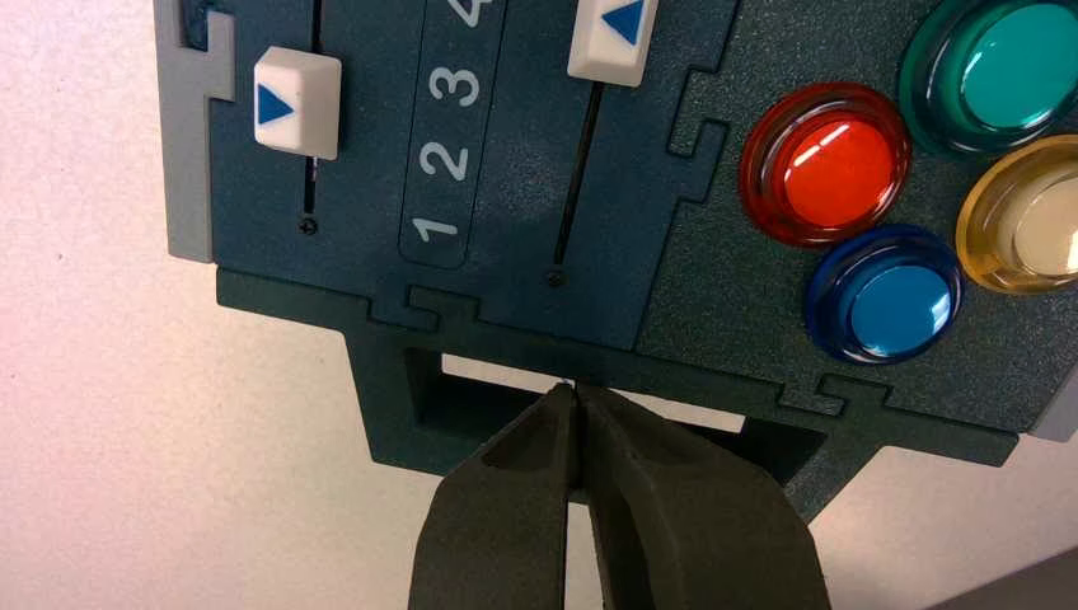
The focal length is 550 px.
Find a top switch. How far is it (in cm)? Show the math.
Location: (608, 57)
Edge pixels: (573, 32), (649, 44)
Size in pixels = √((649 - 573)² + (44 - 32)²) = 77 px
Physical size ≈ 1.3 cm
Depth = focal length · physical size / size in pixels = 550 · 1.3 / 77 = 9.3 cm
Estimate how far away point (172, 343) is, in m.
0.233
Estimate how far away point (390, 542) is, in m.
0.272
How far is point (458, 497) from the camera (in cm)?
7.8
